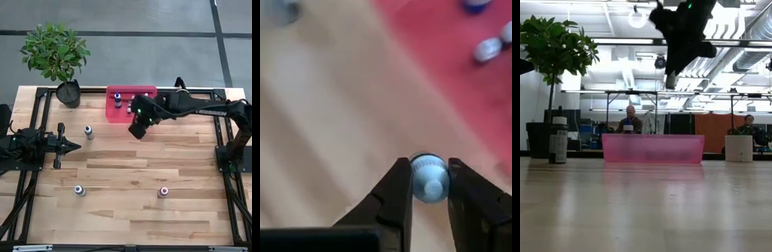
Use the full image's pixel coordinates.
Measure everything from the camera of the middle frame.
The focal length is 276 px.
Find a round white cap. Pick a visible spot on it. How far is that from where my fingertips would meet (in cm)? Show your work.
Where the fingertips would meet: pixel (431, 169), depth ≈ 10.9 cm
Round white cap: pixel (427, 180), depth ≈ 9.6 cm
Ahead = object depth - fingertip depth = 9.6 - 10.9 = -1.3 cm
Right of the fingertips ≈ -0.3 cm
Down from the fingertips ≈ 0.2 cm
Straight-line distance = √(ahead² + right² + down²) = √((-1.3)² + (-0.3)² + 0.2²) = 1.3 cm
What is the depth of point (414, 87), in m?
0.30
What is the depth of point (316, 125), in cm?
29.9
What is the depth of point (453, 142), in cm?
29.3
